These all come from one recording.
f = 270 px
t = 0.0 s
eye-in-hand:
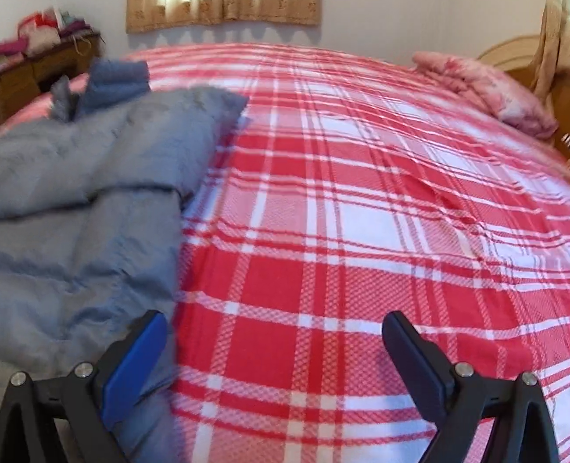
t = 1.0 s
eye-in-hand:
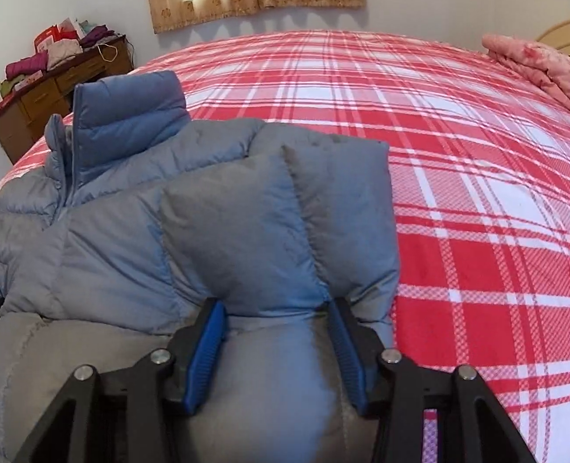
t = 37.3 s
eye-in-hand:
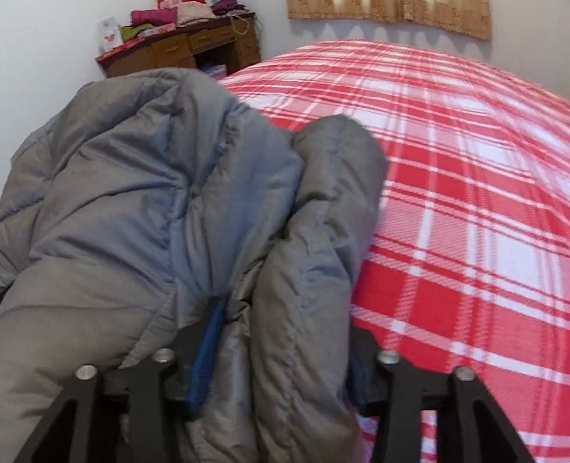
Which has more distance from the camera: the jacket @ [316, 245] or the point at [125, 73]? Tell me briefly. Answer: The point at [125, 73].
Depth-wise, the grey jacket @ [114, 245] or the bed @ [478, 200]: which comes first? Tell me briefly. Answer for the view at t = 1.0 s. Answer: The grey jacket.
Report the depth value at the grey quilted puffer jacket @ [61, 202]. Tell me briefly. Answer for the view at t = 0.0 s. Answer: The depth is 5.9 in.
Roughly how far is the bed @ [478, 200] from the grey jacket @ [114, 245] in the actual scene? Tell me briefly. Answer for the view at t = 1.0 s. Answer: Somewhere around 9.0 in.
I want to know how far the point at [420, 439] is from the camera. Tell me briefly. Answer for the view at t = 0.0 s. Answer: Depth: 3.6 in.
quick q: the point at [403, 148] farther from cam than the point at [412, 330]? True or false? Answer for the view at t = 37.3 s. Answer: True.
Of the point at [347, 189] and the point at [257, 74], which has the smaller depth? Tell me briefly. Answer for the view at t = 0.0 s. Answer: The point at [347, 189] is nearer the lens.
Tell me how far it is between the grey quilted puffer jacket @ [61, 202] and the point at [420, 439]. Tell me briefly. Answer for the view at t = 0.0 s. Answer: Estimated: 10.8 in.
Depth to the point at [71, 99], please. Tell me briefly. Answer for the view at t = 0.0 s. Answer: Maybe 11.1 in.
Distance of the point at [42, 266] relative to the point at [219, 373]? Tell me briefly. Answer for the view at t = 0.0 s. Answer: Roughly 5.1 in in a straight line.
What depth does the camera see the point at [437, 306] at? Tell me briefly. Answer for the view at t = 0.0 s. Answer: Somewhere near 5.8 in.
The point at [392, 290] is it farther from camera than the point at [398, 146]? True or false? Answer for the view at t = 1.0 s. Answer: False.
